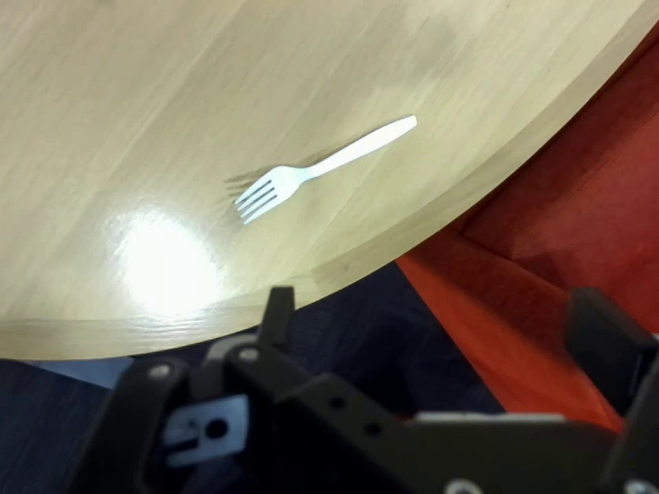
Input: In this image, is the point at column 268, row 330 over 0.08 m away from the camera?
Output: Yes.
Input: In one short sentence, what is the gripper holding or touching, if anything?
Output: The gripper doesn't appear to be holding or touching anything.
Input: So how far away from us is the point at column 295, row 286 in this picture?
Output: 0.404 m.
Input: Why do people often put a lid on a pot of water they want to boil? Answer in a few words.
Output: To heat it faster
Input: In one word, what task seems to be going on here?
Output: Grasping
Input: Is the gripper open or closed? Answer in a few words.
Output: It looks open.
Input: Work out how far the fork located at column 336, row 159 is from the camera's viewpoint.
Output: 0.380 m.
